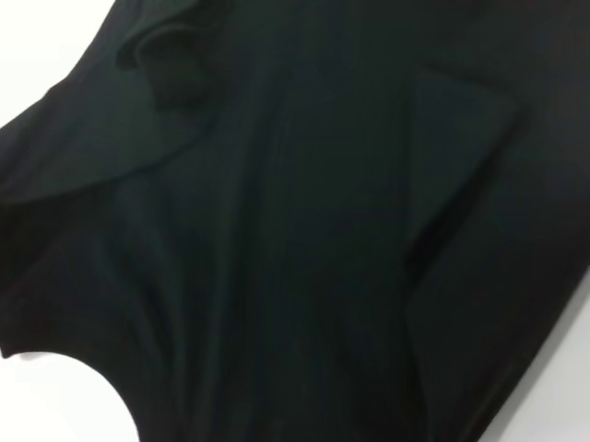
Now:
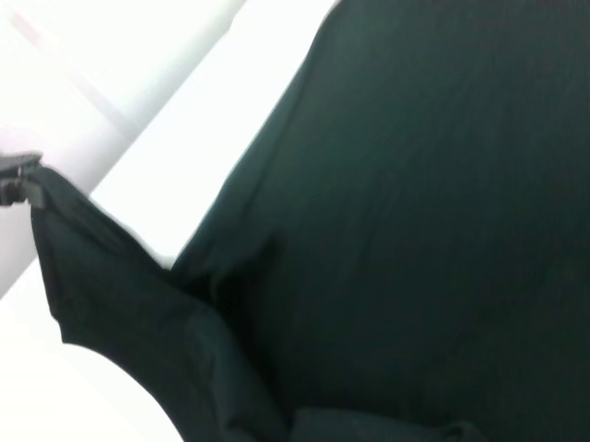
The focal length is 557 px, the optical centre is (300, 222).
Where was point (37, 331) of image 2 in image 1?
out of view
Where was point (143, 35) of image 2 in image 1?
out of view
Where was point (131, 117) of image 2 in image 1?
out of view
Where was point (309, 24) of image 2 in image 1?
out of view
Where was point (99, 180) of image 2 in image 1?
out of view
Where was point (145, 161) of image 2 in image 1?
out of view
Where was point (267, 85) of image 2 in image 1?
out of view
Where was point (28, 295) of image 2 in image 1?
out of view
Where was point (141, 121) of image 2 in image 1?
out of view
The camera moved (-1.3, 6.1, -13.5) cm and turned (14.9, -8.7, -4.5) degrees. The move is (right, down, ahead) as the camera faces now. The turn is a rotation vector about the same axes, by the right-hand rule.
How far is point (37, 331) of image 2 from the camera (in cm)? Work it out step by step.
Same point in image 1: out of view, so can't triangulate
Estimated depth ≈ 65.6 cm
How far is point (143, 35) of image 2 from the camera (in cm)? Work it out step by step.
Same point in image 1: out of view, so can't triangulate
Estimated depth ≈ 89.4 cm
